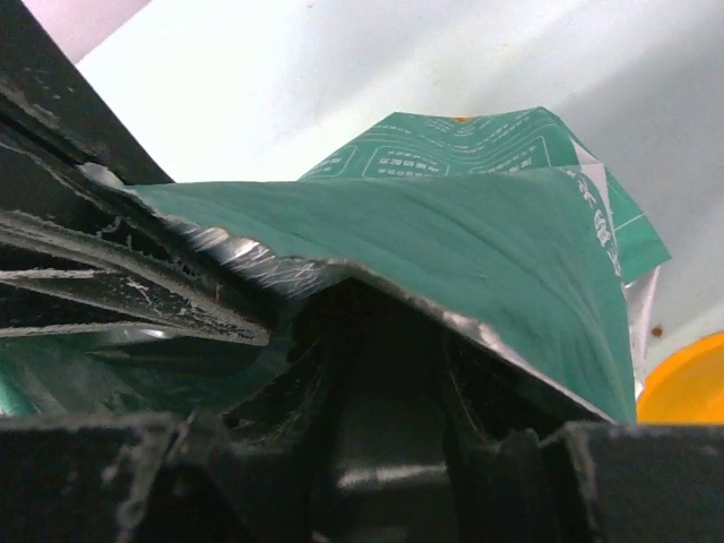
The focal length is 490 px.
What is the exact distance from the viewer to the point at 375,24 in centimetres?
46.4

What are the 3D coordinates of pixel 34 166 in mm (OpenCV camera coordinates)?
(-49, -16, 76)

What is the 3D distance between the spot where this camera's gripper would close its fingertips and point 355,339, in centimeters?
2.3

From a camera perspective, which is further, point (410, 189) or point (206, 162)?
point (206, 162)

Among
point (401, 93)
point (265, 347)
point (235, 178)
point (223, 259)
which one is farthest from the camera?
point (235, 178)

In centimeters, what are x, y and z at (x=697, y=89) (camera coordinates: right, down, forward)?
(26.7, -14.5, 37.0)

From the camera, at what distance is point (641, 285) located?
35.3cm

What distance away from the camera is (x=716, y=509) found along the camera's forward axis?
0.030 meters

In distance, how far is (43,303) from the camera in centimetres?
10.8

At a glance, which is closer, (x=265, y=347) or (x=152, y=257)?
(x=152, y=257)

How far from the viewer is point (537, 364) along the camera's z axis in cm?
8.5

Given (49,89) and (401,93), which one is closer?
(49,89)

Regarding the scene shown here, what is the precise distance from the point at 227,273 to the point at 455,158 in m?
0.123

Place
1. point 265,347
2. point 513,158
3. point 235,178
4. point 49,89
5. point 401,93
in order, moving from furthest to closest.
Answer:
point 235,178
point 401,93
point 513,158
point 265,347
point 49,89

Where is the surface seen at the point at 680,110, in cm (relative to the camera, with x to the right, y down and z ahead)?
(25.4, -12.8, 37.1)

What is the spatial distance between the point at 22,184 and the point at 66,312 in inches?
1.70

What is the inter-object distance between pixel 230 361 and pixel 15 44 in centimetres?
8.1

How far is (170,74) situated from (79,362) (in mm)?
482

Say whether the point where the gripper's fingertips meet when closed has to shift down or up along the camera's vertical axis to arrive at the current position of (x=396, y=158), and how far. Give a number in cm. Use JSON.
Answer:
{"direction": "up", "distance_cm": 6.3}

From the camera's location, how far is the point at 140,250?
0.290ft

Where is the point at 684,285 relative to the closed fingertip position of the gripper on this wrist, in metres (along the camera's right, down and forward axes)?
(0.235, -0.008, 0.200)

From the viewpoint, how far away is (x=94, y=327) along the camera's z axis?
11.0cm

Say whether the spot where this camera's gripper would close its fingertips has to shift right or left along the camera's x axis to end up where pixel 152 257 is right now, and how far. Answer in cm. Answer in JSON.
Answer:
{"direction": "left", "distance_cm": 4.5}

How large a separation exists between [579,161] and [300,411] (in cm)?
13.2

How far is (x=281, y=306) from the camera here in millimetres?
115

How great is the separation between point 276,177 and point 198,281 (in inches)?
15.11

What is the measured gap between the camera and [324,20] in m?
0.481
